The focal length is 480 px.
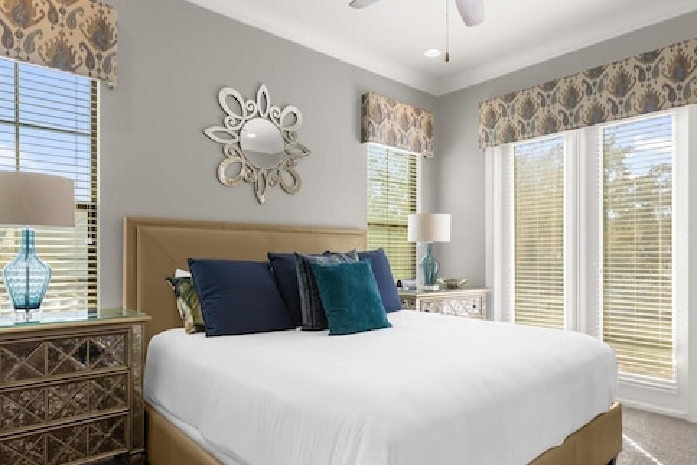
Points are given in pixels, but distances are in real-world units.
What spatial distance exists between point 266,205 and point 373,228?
1197 mm

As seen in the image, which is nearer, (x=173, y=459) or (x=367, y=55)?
(x=173, y=459)

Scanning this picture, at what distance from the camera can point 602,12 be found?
3.50 meters

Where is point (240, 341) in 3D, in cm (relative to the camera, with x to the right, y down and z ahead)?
(-51, 52, 226)

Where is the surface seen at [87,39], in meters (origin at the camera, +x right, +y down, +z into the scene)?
(-1.44, -1.06, 2.72)

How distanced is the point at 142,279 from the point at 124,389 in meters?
0.73

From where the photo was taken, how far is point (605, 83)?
11.8ft

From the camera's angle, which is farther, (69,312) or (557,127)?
(557,127)

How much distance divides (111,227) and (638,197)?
3603mm

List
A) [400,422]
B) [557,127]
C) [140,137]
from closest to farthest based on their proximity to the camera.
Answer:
[400,422]
[140,137]
[557,127]

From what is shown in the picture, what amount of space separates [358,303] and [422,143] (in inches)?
101

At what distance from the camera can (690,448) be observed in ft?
8.73

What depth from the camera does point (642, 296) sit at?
347 centimetres

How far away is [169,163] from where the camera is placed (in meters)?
3.05

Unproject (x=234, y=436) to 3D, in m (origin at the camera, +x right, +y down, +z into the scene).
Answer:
(-0.41, 0.73, 1.68)

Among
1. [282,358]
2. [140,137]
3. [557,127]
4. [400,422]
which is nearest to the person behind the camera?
[400,422]

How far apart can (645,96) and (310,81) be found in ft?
8.05

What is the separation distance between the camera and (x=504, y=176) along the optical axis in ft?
14.4

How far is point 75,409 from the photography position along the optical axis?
2150mm

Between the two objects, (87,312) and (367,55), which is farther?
(367,55)

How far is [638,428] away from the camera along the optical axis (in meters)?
3.00

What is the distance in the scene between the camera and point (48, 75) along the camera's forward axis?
2.69 m

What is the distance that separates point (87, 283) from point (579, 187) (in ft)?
11.8
